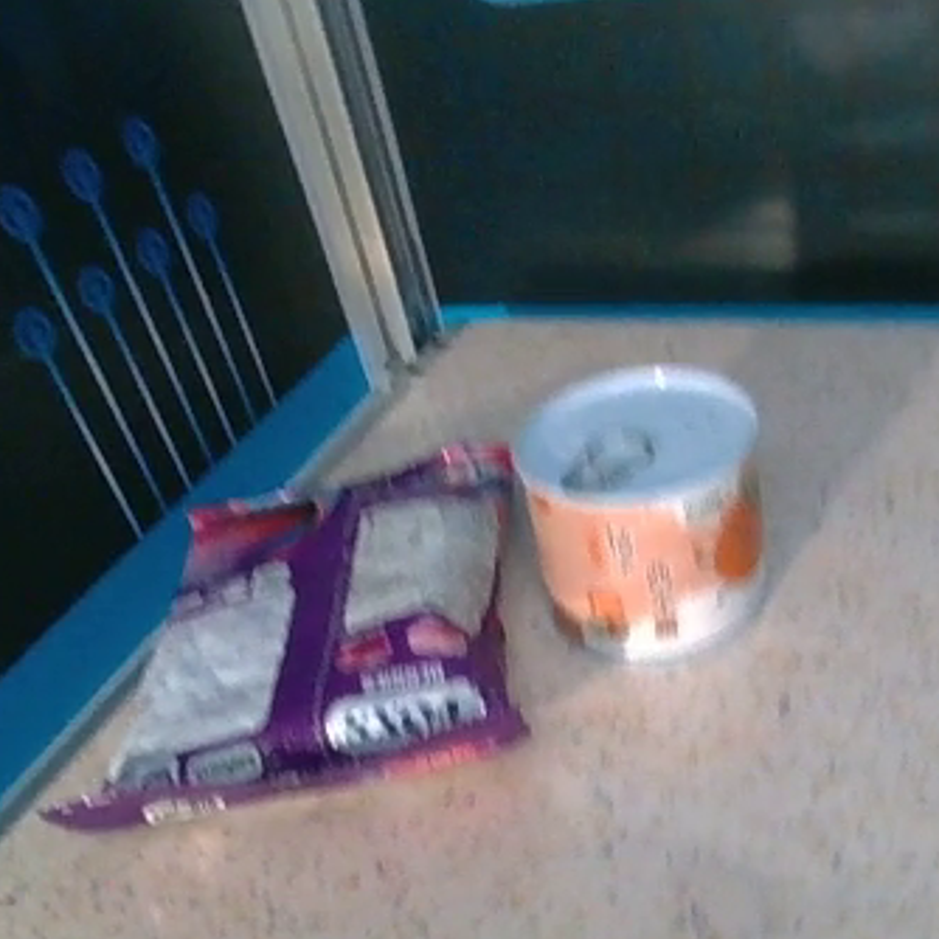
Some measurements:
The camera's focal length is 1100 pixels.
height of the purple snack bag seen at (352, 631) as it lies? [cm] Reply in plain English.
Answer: It's 3.6 centimeters tall.
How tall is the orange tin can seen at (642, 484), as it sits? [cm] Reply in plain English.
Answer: Its top is 6.2 centimeters up.
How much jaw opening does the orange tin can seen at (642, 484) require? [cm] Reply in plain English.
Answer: 6.8 centimeters or so.
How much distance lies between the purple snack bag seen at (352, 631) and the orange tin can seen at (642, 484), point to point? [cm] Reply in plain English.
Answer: They're about 9.9 centimeters apart.
